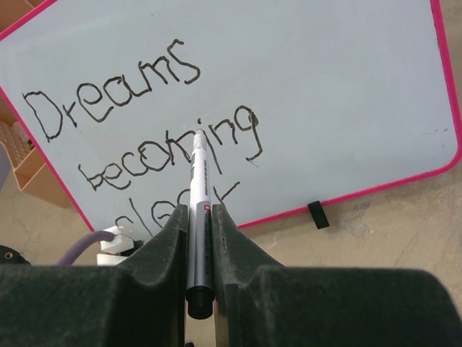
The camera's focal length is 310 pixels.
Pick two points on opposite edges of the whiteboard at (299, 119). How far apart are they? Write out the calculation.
Physical size: about 44.6 cm
Edges: (19, 119), (459, 119)
Size in pixels = 459 - 19 = 440 px
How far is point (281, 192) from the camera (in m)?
0.333
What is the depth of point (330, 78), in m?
0.276
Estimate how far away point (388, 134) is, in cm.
28.5
